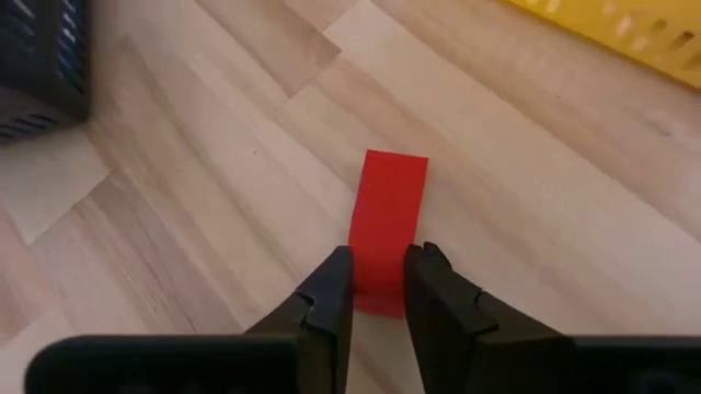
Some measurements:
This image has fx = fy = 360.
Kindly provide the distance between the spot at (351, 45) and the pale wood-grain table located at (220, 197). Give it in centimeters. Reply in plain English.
It comes to 7.4 cm.
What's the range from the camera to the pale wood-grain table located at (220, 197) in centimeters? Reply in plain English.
Estimated at 12.4 cm.
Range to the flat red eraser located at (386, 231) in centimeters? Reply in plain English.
10.8 cm from the camera.
